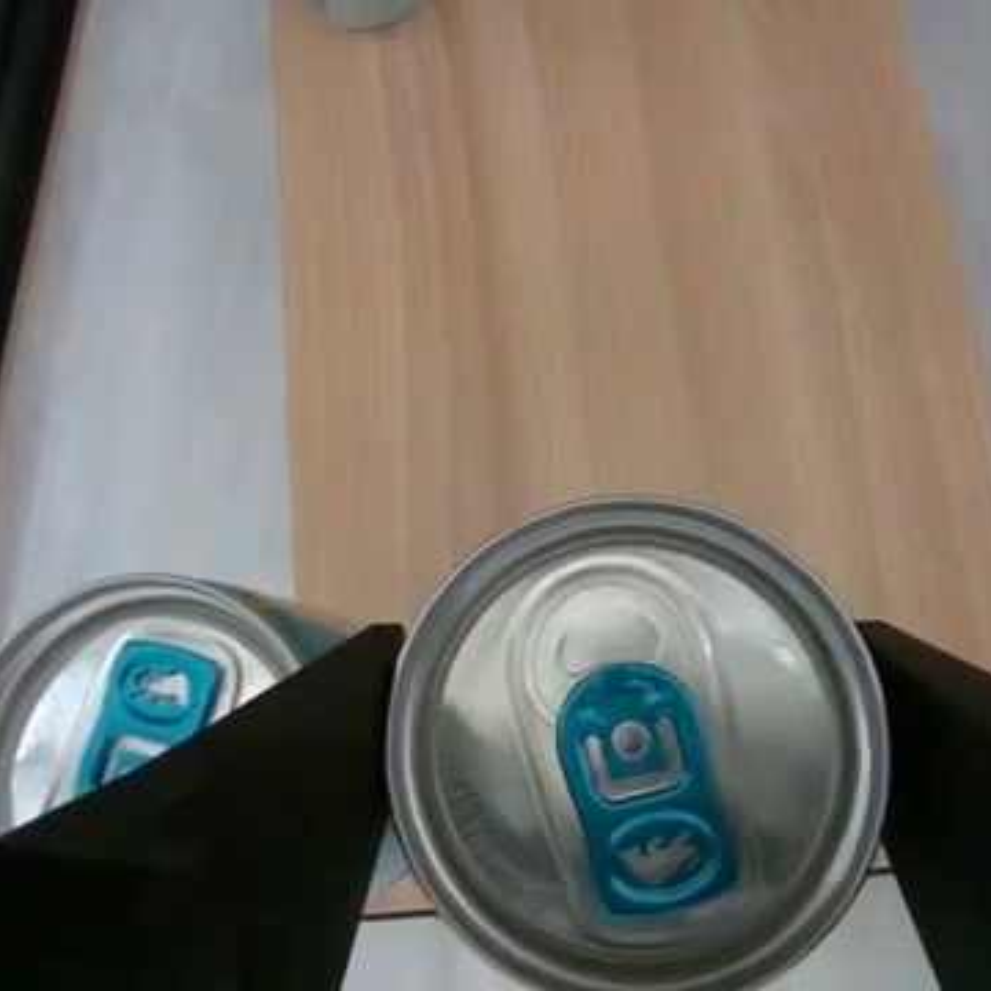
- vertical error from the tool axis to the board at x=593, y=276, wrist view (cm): 2.9 up
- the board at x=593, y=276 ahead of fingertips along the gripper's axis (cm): 17.1
